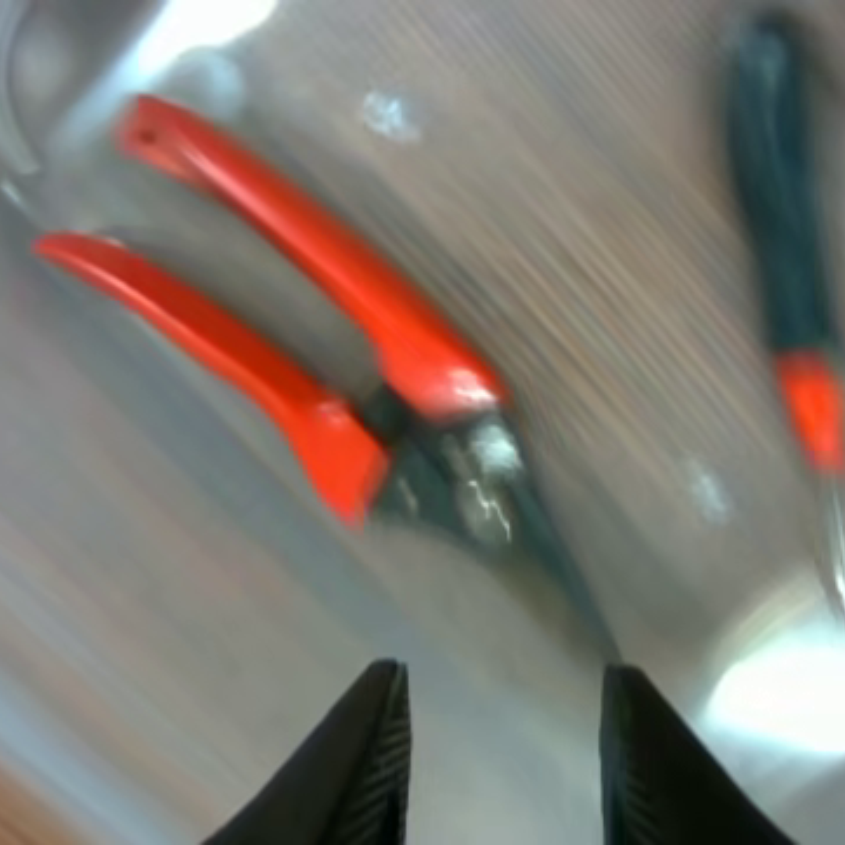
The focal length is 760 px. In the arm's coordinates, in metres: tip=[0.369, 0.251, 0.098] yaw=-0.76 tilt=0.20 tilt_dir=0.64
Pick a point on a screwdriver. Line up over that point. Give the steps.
Screwdriver: at (773, 163)
Going straight down, the gripper lands at: (496, 482)
Error right in the picture: about 0.062 m
Error up in the picture: about 0.073 m
Picture right, in the arm's axes = (cos(yaw), sin(yaw)) = (cos(-0.76), sin(-0.76)) = (0.725, -0.689)
Picture up, in the arm's axes = (-sin(yaw), cos(yaw)) = (0.689, 0.725)
Move = error right * picture right + error up * picture up = 0.062 * (0.725, -0.689) + 0.073 * (0.689, 0.725) = (0.095, 0.010) m
Target = tip + move = (0.369, 0.251) + (0.095, 0.010) = (0.464, 0.261) m
Distance to move = sqrt(0.095^2 + 0.010^2) = 0.096 m
Lined up before the move (within 0.02 m)? 0.096 >= 0.02, so no
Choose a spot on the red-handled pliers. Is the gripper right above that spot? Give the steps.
Red-handled pliers: at (411, 456)
Going straight down, the gripper lands at: (496, 482)
Error right in the picture: about -0.020 m
Error up in the picture: about 0.008 m
Picture right, in the arm's axes = (cos(yaw), sin(yaw)) = (cos(-0.76), sin(-0.76)) = (0.725, -0.689)
Picture up, in the arm's axes = (-sin(yaw), cos(yaw)) = (0.689, 0.725)
Move = error right * picture right + error up * picture up = -0.020 * (0.725, -0.689) + 0.008 * (0.689, 0.725) = (-0.009, 0.020) m
Target = tip + move = (0.369, 0.251) + (-0.009, 0.020) = (0.360, 0.271) m
Distance to move = sqrt((-0.009)^2 + 0.020^2) = 0.022 m
Lined up (within 0.02 m)? 0.022 >= 0.02, so no
